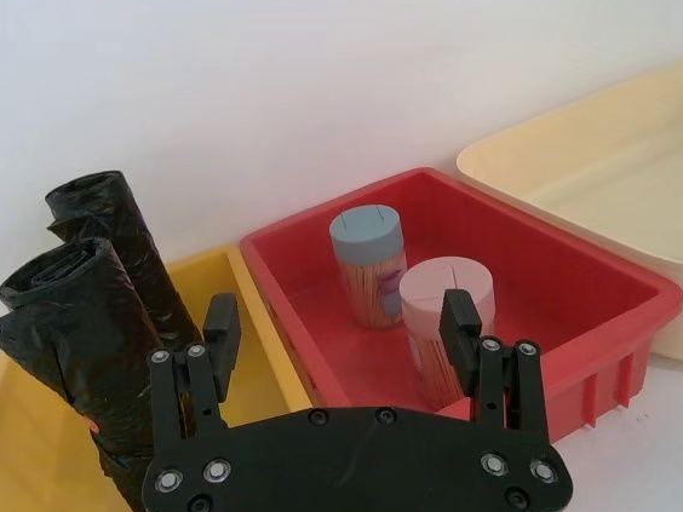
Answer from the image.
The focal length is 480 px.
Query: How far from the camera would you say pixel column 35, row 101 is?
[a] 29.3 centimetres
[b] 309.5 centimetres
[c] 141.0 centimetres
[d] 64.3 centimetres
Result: a
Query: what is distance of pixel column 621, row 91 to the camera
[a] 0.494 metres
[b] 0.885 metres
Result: a
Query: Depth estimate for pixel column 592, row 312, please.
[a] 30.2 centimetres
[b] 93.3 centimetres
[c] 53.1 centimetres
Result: a
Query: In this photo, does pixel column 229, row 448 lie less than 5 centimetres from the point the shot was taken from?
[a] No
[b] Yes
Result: a
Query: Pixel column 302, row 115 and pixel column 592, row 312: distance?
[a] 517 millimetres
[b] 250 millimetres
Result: b
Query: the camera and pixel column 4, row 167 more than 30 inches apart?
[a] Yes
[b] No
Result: b
